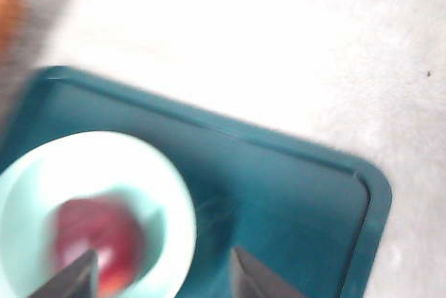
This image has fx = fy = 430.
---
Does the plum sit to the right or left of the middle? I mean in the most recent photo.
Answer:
left
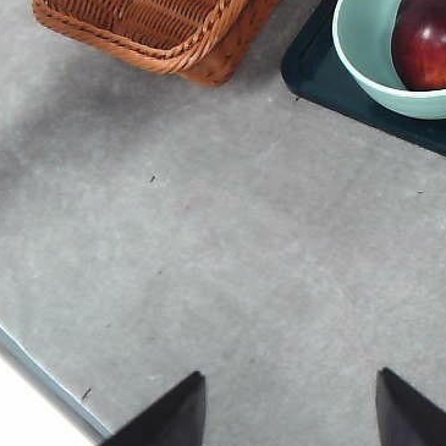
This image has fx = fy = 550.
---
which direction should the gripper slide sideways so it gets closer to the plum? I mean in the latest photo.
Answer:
right
